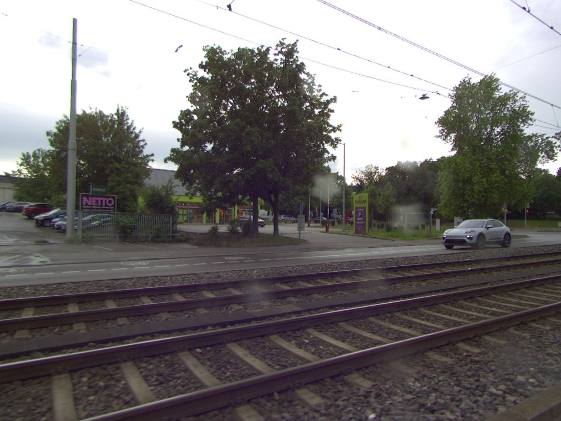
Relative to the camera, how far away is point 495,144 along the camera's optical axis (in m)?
38.5

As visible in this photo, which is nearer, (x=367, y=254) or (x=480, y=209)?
(x=367, y=254)

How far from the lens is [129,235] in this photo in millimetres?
23483

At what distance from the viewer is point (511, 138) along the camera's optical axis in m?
37.4

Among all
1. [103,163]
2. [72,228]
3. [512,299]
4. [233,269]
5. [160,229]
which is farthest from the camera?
[103,163]

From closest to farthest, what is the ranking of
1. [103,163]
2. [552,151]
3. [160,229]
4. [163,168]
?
[160,229], [103,163], [552,151], [163,168]

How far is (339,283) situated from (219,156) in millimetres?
12399

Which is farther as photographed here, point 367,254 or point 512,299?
point 367,254

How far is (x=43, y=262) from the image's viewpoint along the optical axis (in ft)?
42.1

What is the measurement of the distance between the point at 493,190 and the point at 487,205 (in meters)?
3.12

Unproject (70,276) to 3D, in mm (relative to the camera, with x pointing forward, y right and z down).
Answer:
(9149, -5492, 1649)

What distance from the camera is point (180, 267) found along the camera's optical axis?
10.8 m

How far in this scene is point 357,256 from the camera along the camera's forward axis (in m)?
14.5

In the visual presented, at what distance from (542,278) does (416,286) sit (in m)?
4.33

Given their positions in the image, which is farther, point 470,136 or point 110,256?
point 470,136

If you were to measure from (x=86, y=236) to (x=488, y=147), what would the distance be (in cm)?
4036

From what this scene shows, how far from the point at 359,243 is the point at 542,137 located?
89.3ft

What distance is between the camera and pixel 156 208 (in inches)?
1035

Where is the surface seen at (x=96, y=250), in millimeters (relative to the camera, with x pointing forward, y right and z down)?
(15754, -8279, 1728)

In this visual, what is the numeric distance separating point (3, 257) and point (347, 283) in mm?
13015

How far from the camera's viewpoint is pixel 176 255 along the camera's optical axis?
15.7 metres

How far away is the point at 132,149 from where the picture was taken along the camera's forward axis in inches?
1451

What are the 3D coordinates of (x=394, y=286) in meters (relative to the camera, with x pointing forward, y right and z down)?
(8.26, 2.53, 1.64)
